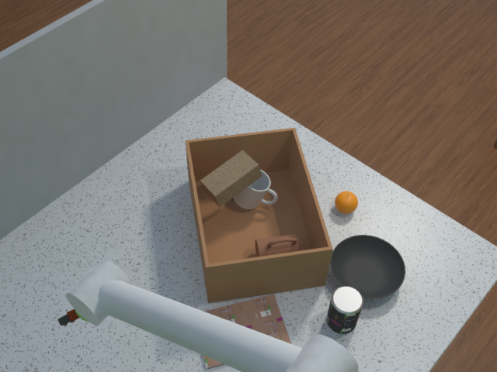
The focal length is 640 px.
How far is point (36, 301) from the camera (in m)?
1.586
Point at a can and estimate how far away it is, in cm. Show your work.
Pixel: (344, 309)
Edges: (329, 305), (359, 315)
Apparent span = sqrt((359 - 329)**2 + (315 - 305)**2) = 32 px
Real span ~ 7.0 cm
Depth = focal length * real span / apparent span = 640 * 7.0 / 32 = 140.0 cm
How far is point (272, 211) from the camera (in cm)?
177.0
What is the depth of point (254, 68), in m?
3.374
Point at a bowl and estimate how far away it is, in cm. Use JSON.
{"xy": [368, 266], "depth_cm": 166.4}
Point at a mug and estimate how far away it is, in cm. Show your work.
Pixel: (255, 197)
Edges: (245, 209), (269, 184)
Apparent span = sqrt((269 - 245)**2 + (209 - 184)**2) = 35 px
Real span ~ 9.5 cm
Depth = focal length * real span / apparent span = 640 * 9.5 / 35 = 173.7 cm
